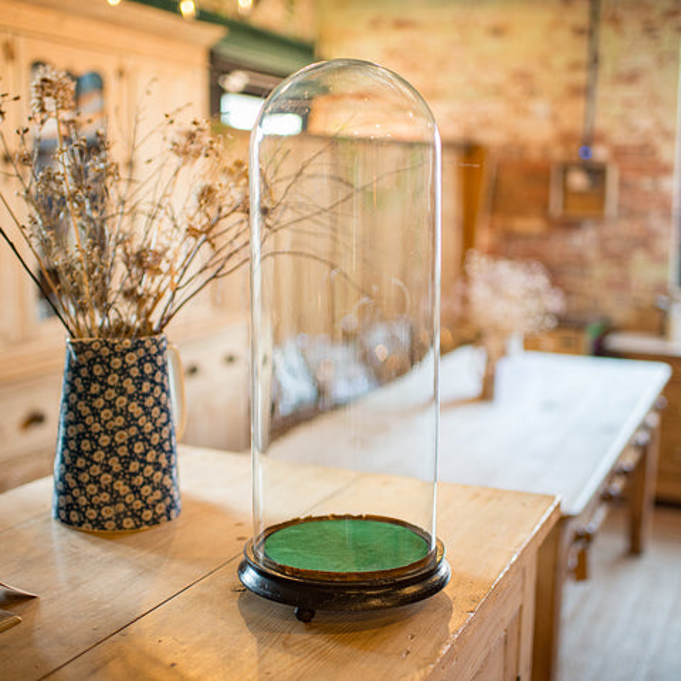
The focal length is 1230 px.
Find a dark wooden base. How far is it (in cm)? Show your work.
Position in the image: (342, 590)
Endpoints: (247, 588), (443, 588)
Size in pixels = 443 - 247 = 196 px
Physical size ≈ 19.8 cm
Distance = focal length × physical size / size in pixels = 1230 × 19.8 / 196 = 124.3 cm
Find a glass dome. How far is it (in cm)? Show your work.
Position in the image: (342, 341)
Endpoints: (342, 609), (346, 60)
Size in pixels = √((346 - 342)² + (609 - 60)²) = 549 px
Physical size ≈ 63.1 cm
Distance = focal length × physical size / size in pixels = 1230 × 63.1 / 549 = 141.4 cm
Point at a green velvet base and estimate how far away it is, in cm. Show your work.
Position in the image: (345, 545)
Endpoints: (264, 545), (429, 546)
Size in pixels = √((429 - 264)² + (546 - 545)²) = 165 px
Physical size ≈ 17.5 cm
Distance = focal length × physical size / size in pixels = 1230 × 17.5 / 165 = 130.5 cm
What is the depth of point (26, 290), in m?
2.265
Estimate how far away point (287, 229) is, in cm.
140.7
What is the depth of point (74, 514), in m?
1.392
